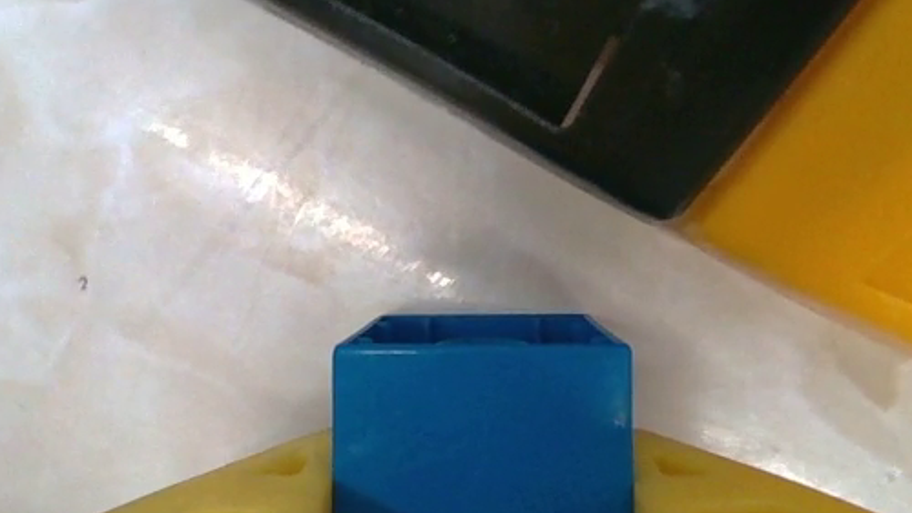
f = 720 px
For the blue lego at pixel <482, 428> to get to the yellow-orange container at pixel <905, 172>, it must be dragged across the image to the right.
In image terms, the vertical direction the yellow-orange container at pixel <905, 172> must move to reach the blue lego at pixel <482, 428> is down.
